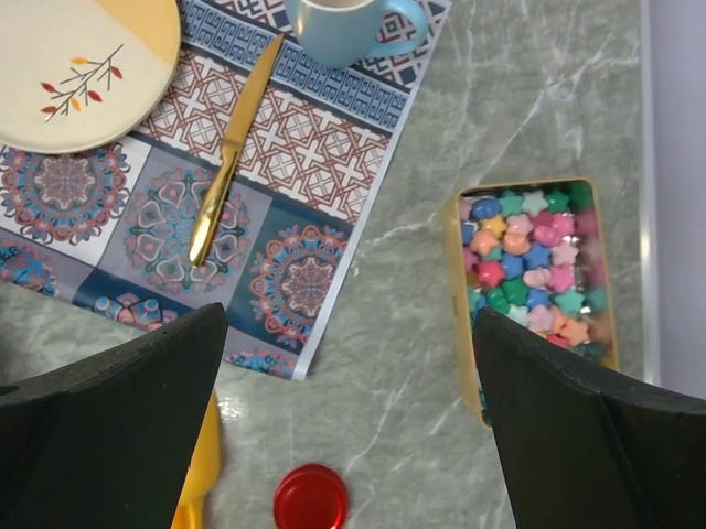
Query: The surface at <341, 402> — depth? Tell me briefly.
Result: Somewhere near 14.8 in.
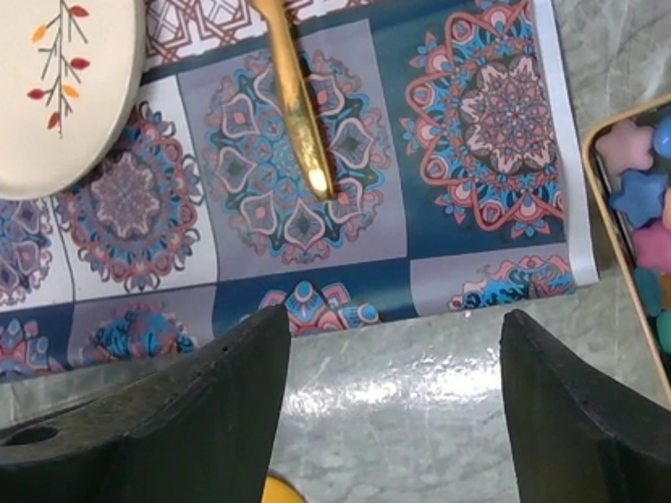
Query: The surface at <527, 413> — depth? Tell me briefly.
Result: Somewhere near 4.2 in.
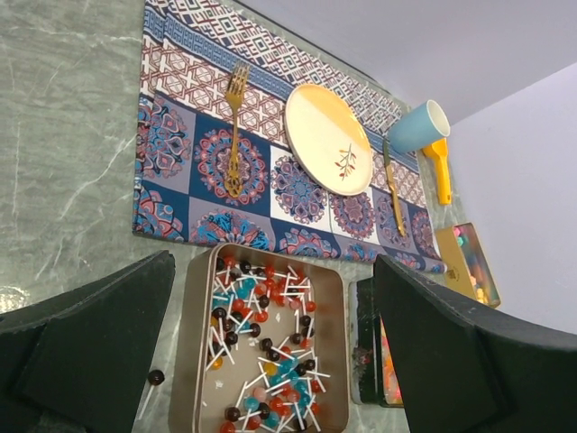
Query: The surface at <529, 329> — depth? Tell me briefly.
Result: Somewhere near 2.8 in.
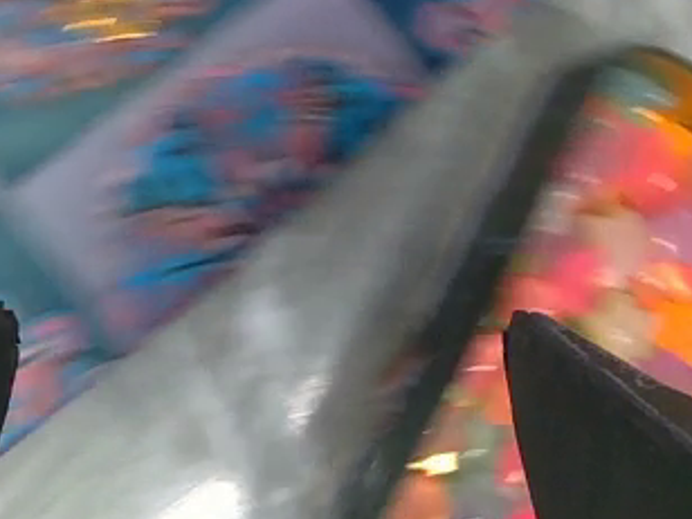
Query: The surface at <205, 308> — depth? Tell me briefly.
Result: Somewhere near 10.3 in.
